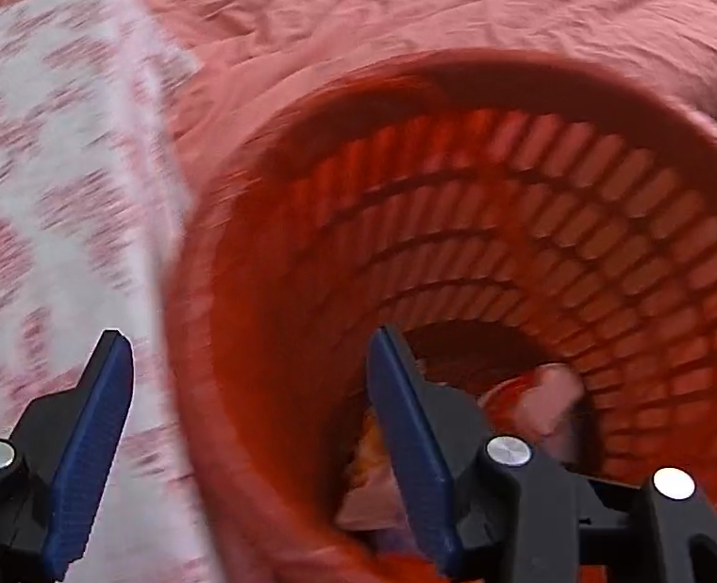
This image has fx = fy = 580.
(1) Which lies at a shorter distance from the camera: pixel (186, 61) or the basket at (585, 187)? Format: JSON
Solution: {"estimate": "basket at (585, 187)"}
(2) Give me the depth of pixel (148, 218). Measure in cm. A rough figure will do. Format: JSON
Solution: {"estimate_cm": 23}
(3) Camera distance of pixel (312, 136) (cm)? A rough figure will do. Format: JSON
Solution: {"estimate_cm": 27}
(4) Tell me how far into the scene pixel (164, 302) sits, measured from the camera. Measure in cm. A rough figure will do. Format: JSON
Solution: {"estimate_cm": 21}
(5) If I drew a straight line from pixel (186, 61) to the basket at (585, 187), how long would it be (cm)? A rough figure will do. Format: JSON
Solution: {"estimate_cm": 37}
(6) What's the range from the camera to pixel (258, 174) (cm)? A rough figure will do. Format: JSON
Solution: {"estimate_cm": 25}
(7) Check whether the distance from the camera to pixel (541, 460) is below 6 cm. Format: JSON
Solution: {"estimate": false}
